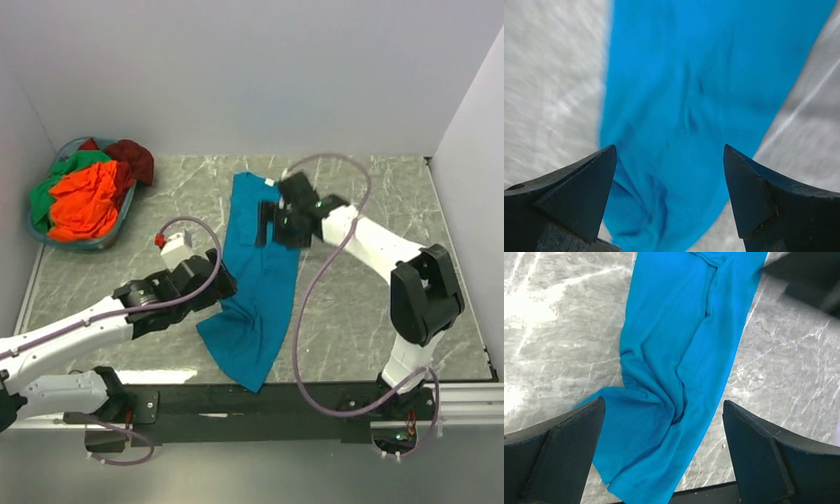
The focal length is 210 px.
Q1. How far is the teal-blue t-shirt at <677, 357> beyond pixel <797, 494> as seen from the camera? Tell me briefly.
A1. Estimated 9.3 in.

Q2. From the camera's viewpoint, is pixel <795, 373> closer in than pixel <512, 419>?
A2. no

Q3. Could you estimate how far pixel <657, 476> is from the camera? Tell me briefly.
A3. Depth: 11.9 in.

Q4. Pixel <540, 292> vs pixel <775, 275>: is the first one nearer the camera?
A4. no

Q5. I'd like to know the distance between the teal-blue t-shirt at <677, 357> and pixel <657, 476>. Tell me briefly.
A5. Looks like 7.0 in.

